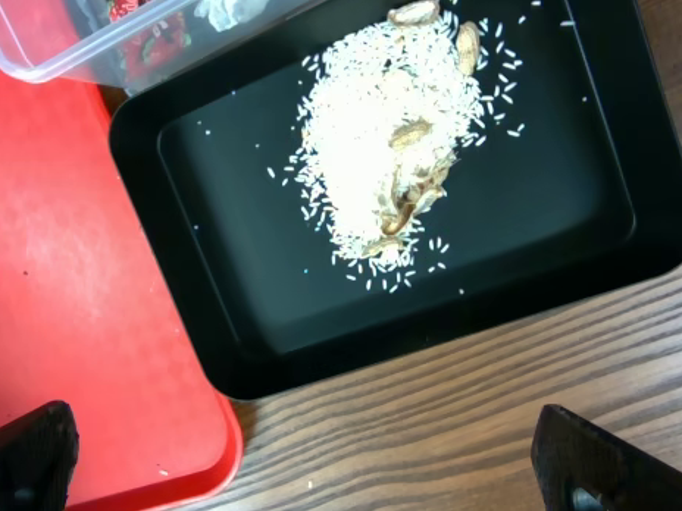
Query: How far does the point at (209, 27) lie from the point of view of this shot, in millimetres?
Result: 247
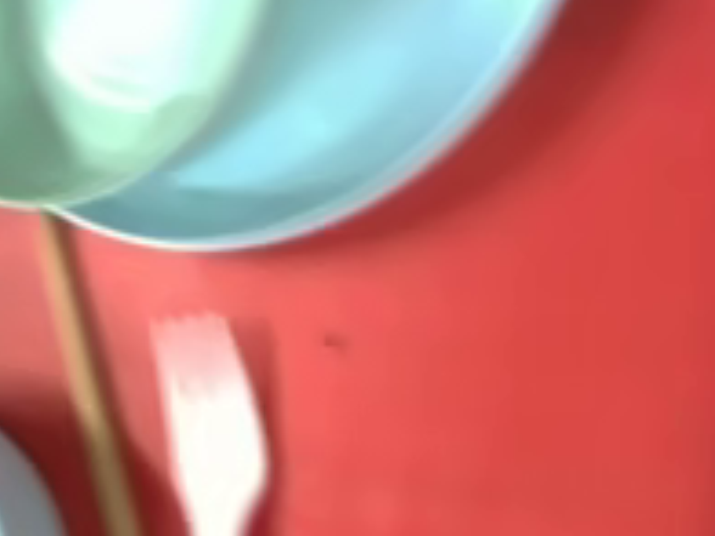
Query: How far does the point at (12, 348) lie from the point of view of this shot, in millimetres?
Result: 332
